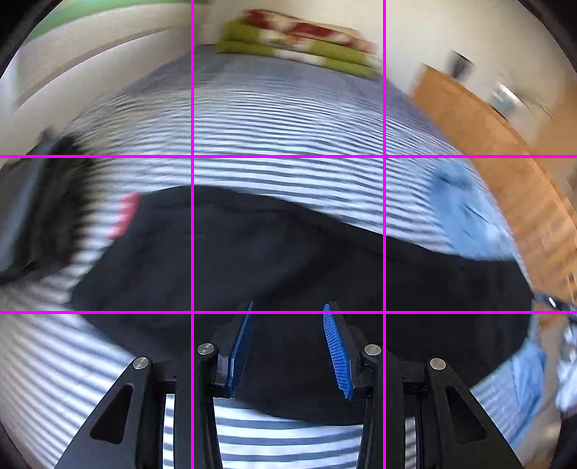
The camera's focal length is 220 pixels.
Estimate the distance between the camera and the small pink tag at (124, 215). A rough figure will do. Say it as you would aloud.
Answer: Twenty-nine centimetres
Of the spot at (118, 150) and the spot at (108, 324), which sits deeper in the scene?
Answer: The spot at (118, 150)
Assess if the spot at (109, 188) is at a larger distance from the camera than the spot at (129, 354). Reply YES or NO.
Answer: YES
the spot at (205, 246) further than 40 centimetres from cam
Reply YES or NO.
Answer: NO
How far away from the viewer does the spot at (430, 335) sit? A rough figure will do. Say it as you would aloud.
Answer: Twenty-six centimetres
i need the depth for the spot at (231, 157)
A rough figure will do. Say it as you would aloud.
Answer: Forty-one centimetres
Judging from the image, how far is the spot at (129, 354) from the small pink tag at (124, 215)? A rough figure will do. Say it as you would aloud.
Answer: Twenty-one centimetres
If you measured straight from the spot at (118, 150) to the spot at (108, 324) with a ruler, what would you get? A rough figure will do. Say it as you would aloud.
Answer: Thirty-nine centimetres
